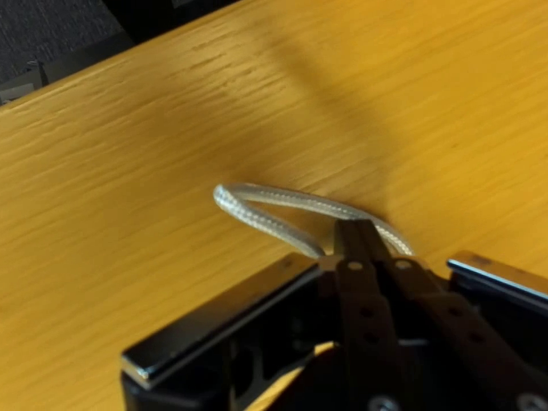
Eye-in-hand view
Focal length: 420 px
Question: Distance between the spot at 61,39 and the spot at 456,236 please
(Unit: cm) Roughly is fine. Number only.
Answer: 90

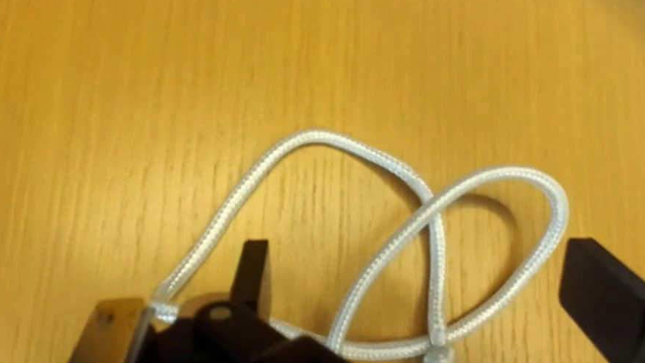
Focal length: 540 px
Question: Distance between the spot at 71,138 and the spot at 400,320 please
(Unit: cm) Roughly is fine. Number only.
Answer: 15

